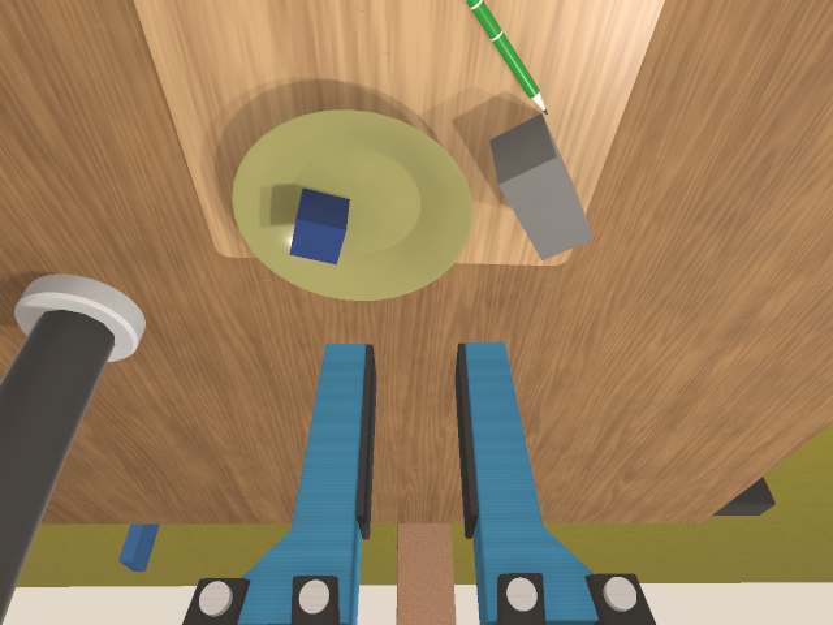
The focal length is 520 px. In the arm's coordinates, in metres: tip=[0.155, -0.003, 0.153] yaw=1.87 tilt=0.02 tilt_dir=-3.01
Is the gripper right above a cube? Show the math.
Cube: at (320, 227)
Going straight down, the gripper lands at: (410, 5)
Offset right in the image ≈ -0.056 m
Offset up in the image ≈ -0.111 m
Image right, in the arm's axes = (cos(yaw), sin(yaw)) = (cos(1.87), sin(1.87)) = (-0.295, 0.956)
Image up, in the arm's axes = (-sin(yaw), cos(yaw)) = (-0.956, -0.295)
Move = offset right × image right + offset up × image up = -0.056 × (-0.295, 0.956) + (-0.111) × (-0.956, -0.295) = (0.123, -0.021) m
Target = tip + move = (0.155, -0.003) + (0.123, -0.021) = (0.278, -0.024) m
Distance to move = √(0.123² + (-0.021)²) = 0.125 m
Lined up (within 0.02 m)? 0.125 ≥ 0.02, so no
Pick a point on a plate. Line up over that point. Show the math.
Plate: at (382, 189)
Going straight down, the gripper lands at: (410, 5)
Offset right in the image ≈ -0.019 m
Offset up in the image ≈ -0.107 m
Image right, in the arm's axes = (cos(yaw), sin(yaw)) = (cos(1.87), sin(1.87)) = (-0.295, 0.956)
Image up, in the arm's axes = (-sin(yaw), cos(yaw)) = (-0.956, -0.295)
Move = offset right × image right + offset up × image up = -0.019 × (-0.295, 0.956) + (-0.107) × (-0.956, -0.295) = (0.108, 0.013) m
Target = tip + move = (0.155, -0.003) + (0.108, 0.013) = (0.263, 0.010) m
Distance to move = √(0.108² + 0.013²) = 0.109 m
Lined up to begin with (within 0.02 m)? 0.109 ≥ 0.02, so no
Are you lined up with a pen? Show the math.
Pen: at (506, 51)
Going straight down, the gripper lands at: (410, 5)
Offset right in the image ≈ 0.051 m
Offset up in the image ≈ -0.019 m
Image right, in the arm's axes = (cos(yaw), sin(yaw)) = (cos(1.87), sin(1.87)) = (-0.295, 0.956)
Image up, in the arm's axes = (-sin(yaw), cos(yaw)) = (-0.956, -0.295)
Move = offset right × image right + offset up × image up = 0.051 × (-0.295, 0.956) + (-0.019) × (-0.956, -0.295) = (0.003, 0.054) m
Target = tip + move = (0.155, -0.003) + (0.003, 0.054) = (0.158, 0.051) m
Distance to move = √(0.003² + 0.054²) = 0.054 m
Lined up (within 0.02 m)? 0.054 ≥ 0.02, so no
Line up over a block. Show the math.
Block: at (539, 188)
Going straight down, the gripper lands at: (410, 5)
Offset right in the image ≈ 0.071 m
Offset up in the image ≈ -0.076 m
Image right, in the arm's axes = (cos(yaw), sin(yaw)) = (cos(1.87), sin(1.87)) = (-0.295, 0.956)
Image up, in the arm's axes = (-sin(yaw), cos(yaw)) = (-0.956, -0.295)
Move = offset right × image right + offset up × image up = 0.071 × (-0.295, 0.956) + (-0.076) × (-0.956, -0.295) = (0.052, 0.090) m
Target = tip + move = (0.155, -0.003) + (0.052, 0.090) = (0.207, 0.087) m
Distance to move = √(0.052² + 0.090²) = 0.104 m
Lined up to begin with (within 0.02 m)? 0.104 ≥ 0.02, so no
